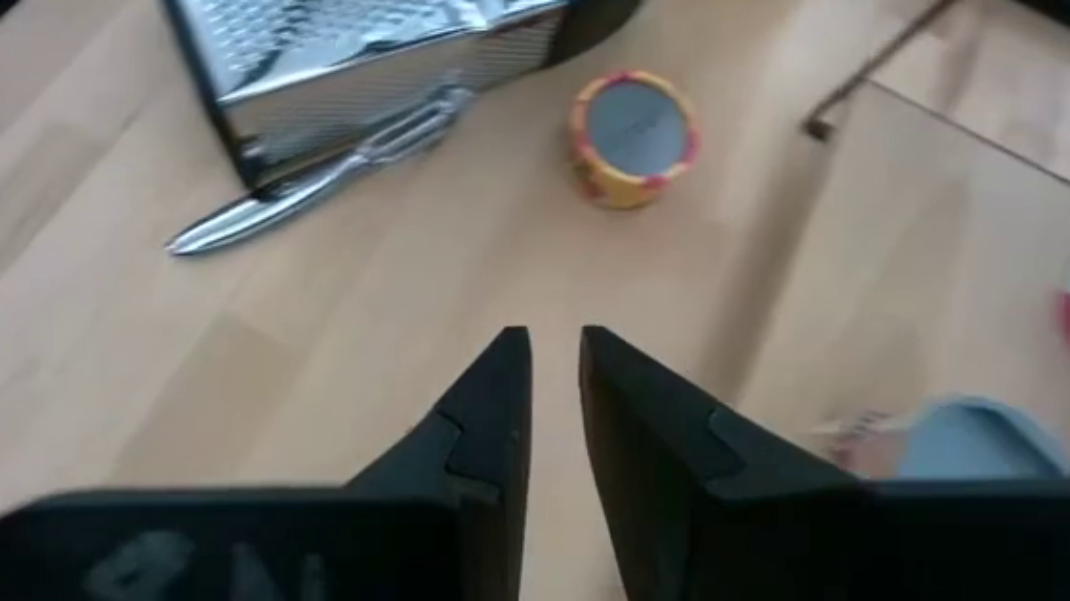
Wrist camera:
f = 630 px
**Question:** If a bug swapped left and right in a detector, which object would it wrongly call the right one, the grater at column 348, row 12 or the small can at column 632, row 117?
A. the small can
B. the grater
**Answer:** B

**Question:** Would it be wrong to deny that the small can at column 632, row 117 is to the right of the grater at column 348, row 12, from the camera's perspective?
A. yes
B. no
**Answer:** A

